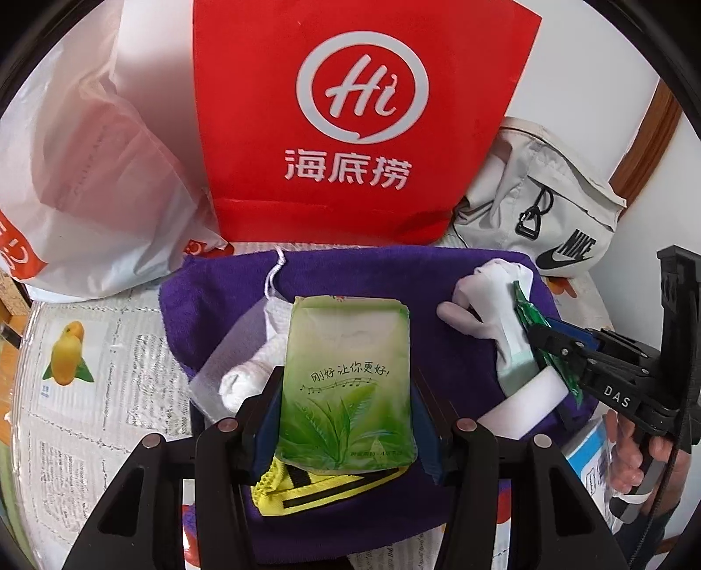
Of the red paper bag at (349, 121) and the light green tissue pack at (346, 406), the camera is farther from the red paper bag.
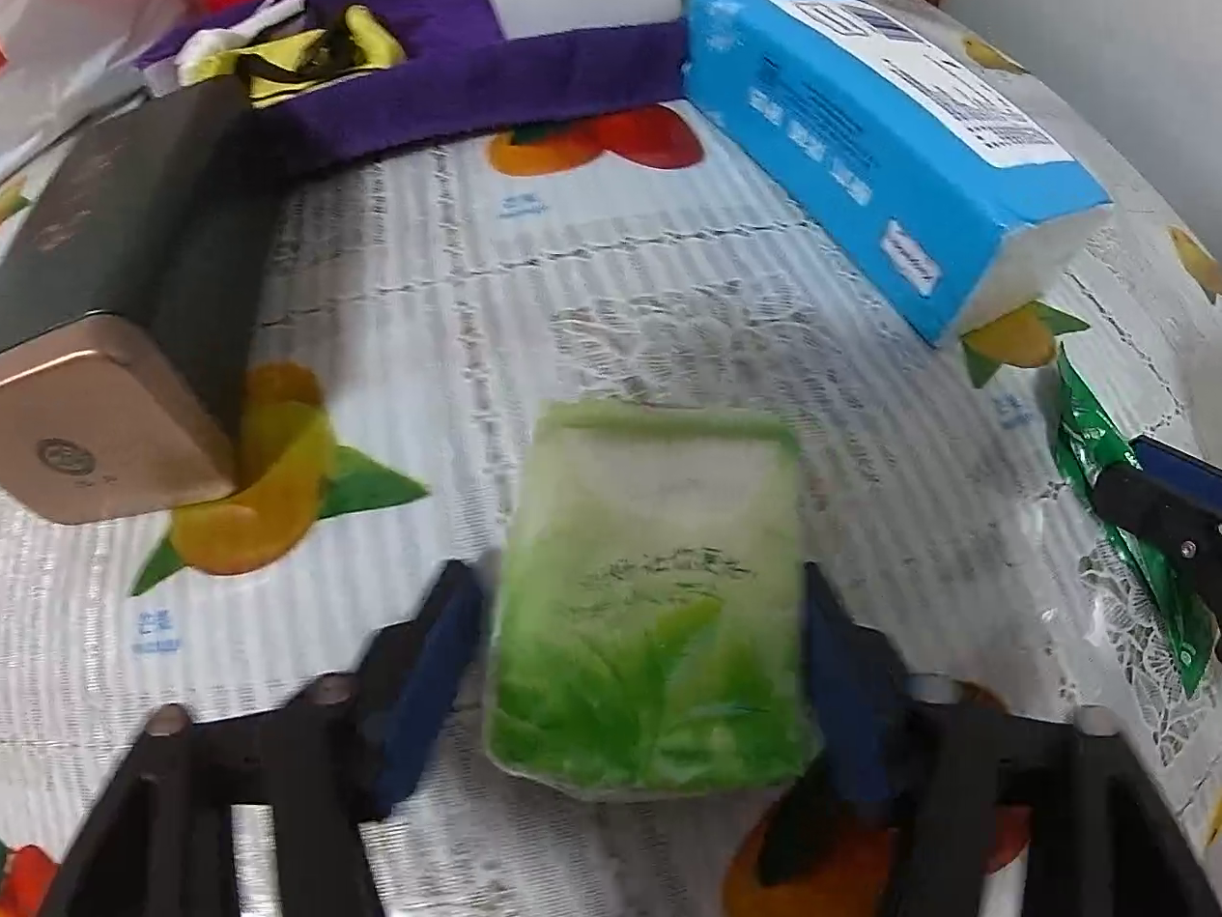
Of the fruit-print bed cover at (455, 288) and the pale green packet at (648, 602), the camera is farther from the fruit-print bed cover.
